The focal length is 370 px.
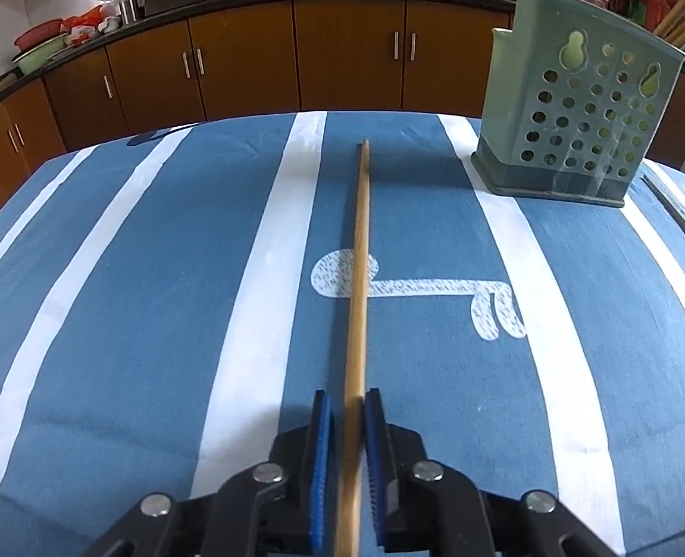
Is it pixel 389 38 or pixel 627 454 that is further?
pixel 389 38

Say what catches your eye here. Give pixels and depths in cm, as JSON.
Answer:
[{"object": "green perforated utensil holder", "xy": [574, 121], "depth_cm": 18.0}, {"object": "blue striped tablecloth", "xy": [111, 311], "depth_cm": 16.0}, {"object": "wooden chopstick", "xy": [357, 306], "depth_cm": 15.4}]

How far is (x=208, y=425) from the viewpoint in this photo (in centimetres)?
12.0

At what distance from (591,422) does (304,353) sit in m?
0.122

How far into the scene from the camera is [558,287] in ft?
0.543

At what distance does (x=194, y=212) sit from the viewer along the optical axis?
21.5 centimetres

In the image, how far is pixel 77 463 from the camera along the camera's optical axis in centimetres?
10.4

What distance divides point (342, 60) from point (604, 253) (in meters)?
1.221

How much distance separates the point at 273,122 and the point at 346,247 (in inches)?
7.31

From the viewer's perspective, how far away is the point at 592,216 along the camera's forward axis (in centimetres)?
21.2

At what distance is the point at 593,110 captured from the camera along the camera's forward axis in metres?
0.171

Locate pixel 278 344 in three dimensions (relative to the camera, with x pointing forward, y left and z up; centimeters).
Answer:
(14.5, 2.6, -2.7)

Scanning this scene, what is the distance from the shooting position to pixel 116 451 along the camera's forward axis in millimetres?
110

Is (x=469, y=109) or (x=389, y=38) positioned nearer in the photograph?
(x=389, y=38)

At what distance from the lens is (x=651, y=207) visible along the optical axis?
231 millimetres

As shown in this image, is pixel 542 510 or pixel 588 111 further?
pixel 588 111

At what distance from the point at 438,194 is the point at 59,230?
0.276m

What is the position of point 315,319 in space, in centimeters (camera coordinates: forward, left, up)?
(15.4, 1.1, -1.7)
